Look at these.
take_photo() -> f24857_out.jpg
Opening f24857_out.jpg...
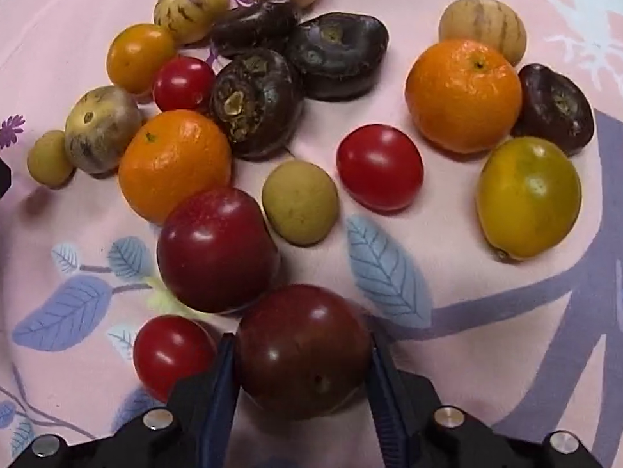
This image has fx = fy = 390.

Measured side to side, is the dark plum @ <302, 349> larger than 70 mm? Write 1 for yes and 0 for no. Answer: 0
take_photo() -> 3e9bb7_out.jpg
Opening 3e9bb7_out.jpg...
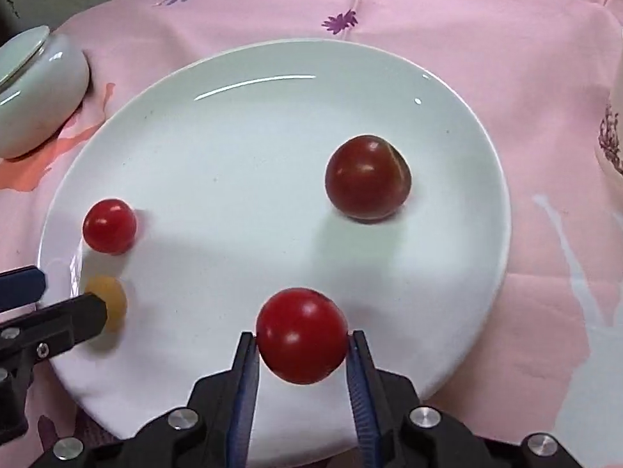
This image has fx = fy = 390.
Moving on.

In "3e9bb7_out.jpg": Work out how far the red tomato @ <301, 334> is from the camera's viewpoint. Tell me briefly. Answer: 111 mm or so.
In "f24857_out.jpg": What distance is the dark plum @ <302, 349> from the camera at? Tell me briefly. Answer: 101 mm from the camera.
